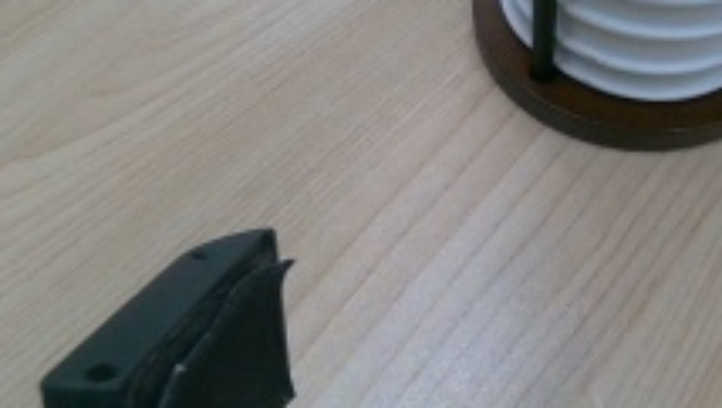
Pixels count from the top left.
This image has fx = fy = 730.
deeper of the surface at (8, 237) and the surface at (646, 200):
The surface at (8, 237)
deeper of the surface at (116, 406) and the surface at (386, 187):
The surface at (386, 187)
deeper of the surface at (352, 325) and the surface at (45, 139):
The surface at (45, 139)
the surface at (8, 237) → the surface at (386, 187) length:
110 mm
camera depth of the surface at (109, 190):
235 mm
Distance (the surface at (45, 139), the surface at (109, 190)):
31 mm
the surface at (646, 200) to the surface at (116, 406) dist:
170 mm
